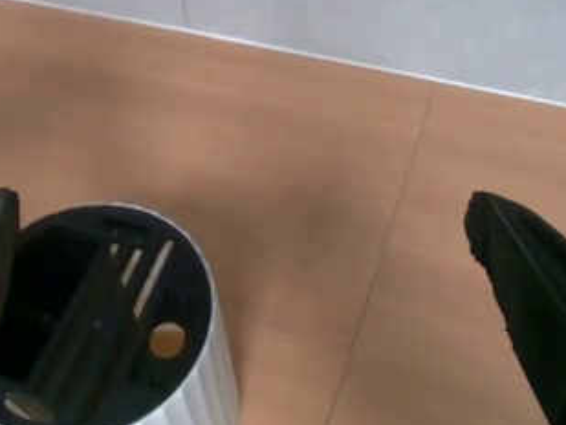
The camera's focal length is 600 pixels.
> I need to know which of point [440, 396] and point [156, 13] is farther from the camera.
Point [156, 13] is deeper.
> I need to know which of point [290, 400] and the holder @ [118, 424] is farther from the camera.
Point [290, 400] is deeper.
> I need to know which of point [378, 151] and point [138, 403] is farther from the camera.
Point [378, 151] is deeper.
